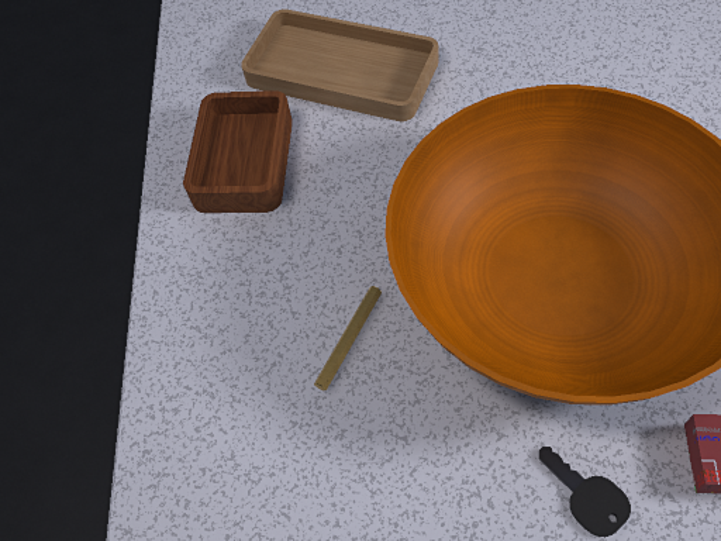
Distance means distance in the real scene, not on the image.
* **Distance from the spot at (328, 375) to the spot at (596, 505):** 5.9 inches
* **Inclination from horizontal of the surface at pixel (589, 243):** 0°
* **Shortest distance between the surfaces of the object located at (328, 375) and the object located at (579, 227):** 1.1 inches
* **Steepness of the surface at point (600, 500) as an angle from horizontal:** 0°
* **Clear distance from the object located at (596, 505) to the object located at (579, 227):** 1.2 inches
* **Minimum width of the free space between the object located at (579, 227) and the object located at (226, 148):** 3.4 inches
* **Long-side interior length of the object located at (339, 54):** 4.8 inches
